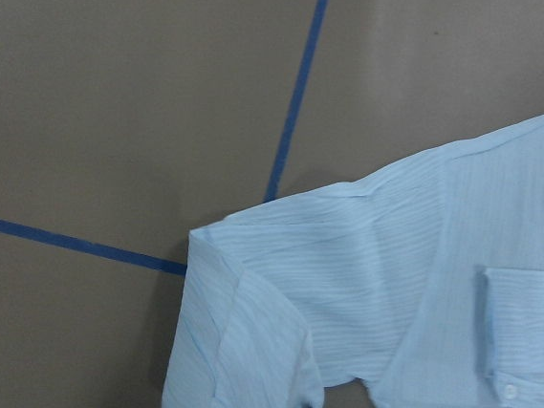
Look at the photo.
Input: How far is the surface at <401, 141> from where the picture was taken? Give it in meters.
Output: Roughly 0.394 meters
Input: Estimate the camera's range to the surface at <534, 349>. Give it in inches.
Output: Roughly 14.3 inches
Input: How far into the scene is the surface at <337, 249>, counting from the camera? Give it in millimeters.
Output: Roughly 347 millimeters
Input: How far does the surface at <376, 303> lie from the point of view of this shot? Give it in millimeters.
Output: Roughly 351 millimeters
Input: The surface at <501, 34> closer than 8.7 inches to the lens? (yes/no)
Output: No
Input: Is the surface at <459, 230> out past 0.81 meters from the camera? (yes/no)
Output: No
